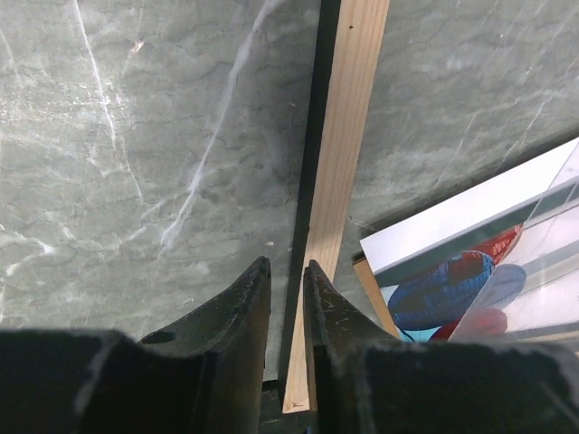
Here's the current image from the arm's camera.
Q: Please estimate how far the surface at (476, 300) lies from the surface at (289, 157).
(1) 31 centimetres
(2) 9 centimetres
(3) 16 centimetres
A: 3
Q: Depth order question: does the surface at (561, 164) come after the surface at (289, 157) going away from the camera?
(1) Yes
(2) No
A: 1
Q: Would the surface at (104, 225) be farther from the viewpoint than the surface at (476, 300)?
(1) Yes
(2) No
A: 2
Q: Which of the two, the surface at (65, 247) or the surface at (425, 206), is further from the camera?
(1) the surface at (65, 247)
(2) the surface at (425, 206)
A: 2
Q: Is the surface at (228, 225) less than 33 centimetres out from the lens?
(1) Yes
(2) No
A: 1
